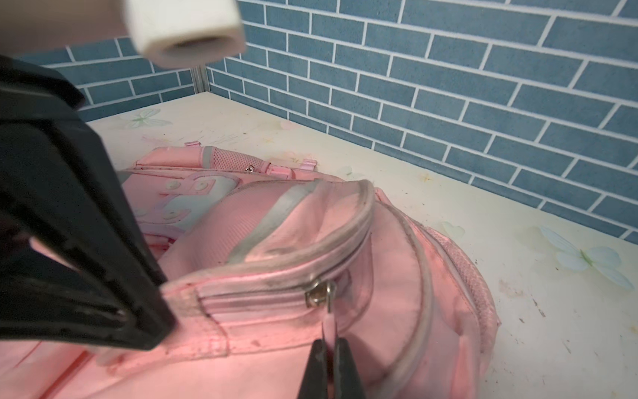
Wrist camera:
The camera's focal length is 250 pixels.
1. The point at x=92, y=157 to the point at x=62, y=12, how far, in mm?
44 millimetres
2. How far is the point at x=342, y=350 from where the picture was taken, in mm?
83 millimetres
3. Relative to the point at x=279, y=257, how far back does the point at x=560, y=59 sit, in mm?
266 millimetres
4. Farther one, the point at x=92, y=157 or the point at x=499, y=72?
The point at x=499, y=72
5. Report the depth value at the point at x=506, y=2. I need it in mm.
369 millimetres
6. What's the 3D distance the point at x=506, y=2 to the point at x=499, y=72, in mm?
88 millimetres
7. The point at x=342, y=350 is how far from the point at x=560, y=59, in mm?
507 millimetres
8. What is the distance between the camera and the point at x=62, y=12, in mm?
69 millimetres
